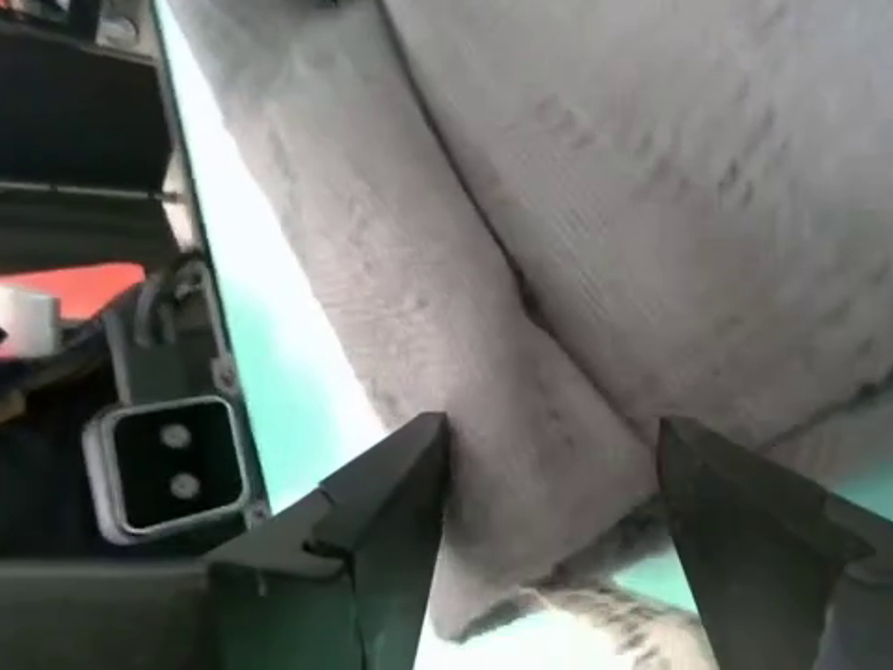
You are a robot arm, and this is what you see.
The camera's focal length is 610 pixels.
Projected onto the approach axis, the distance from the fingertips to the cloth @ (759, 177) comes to 8mm.
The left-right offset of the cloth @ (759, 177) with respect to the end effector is 35mm right.
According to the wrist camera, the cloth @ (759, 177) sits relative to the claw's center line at 45mm up.
